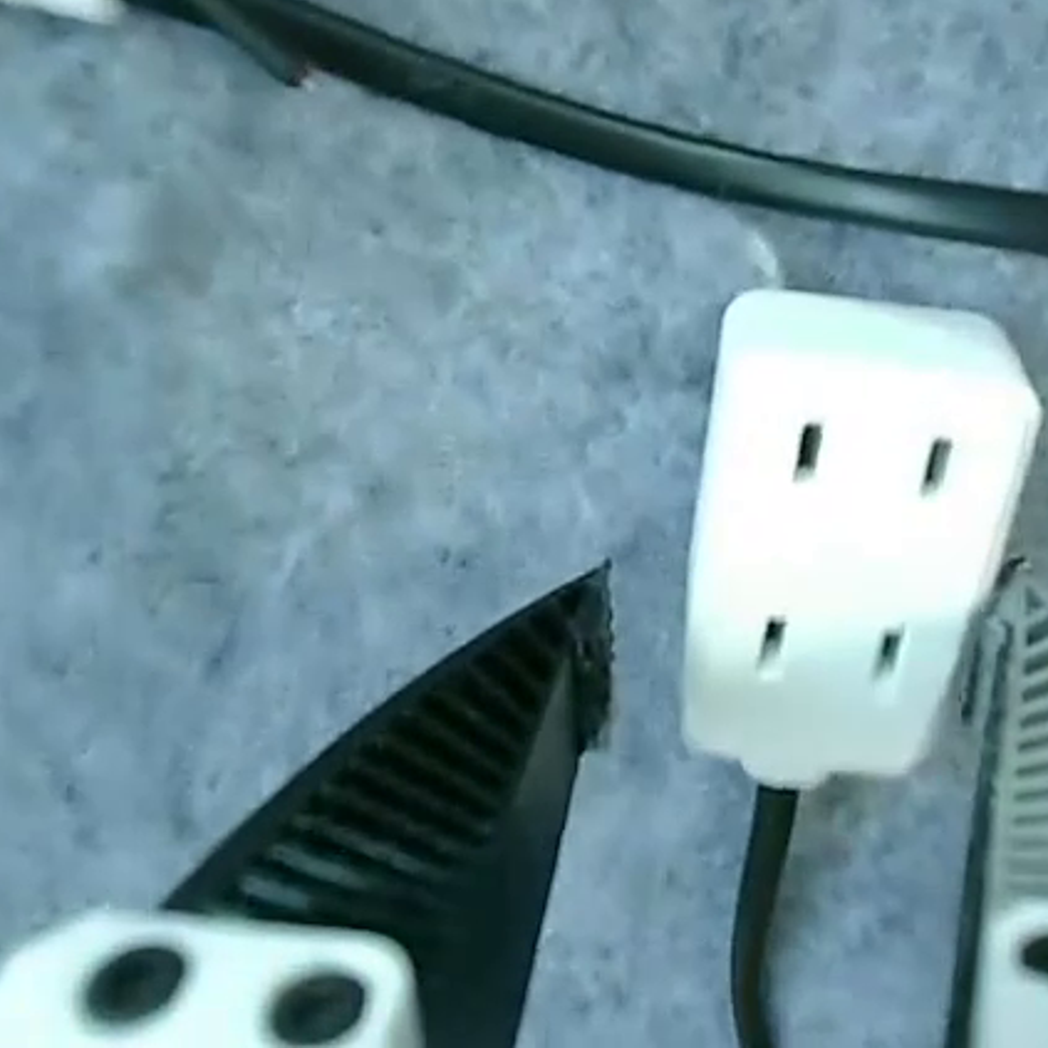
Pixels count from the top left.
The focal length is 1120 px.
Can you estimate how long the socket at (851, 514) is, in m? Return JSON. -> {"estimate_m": 0.053}
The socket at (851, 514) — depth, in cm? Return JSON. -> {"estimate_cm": 10.9}
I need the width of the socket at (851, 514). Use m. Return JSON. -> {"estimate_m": 0.030}
